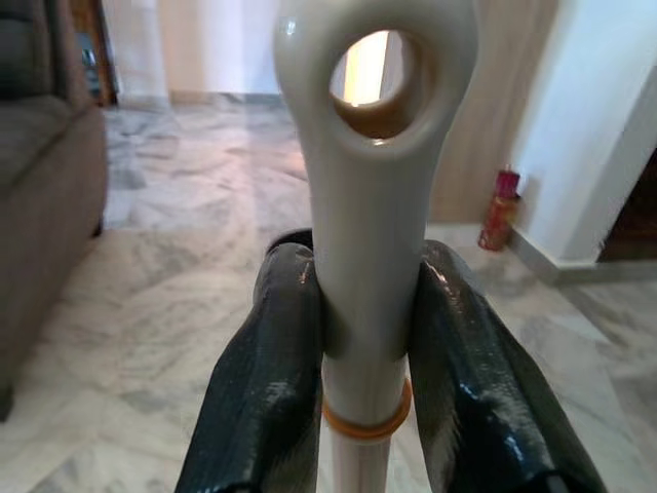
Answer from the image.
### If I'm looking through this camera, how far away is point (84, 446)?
0.852 m

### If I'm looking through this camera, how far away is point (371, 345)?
0.084 m

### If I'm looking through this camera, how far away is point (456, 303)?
0.080 m

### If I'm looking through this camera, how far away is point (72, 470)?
0.820 m

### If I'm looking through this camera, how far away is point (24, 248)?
0.875 m

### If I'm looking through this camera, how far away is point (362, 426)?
0.104 m

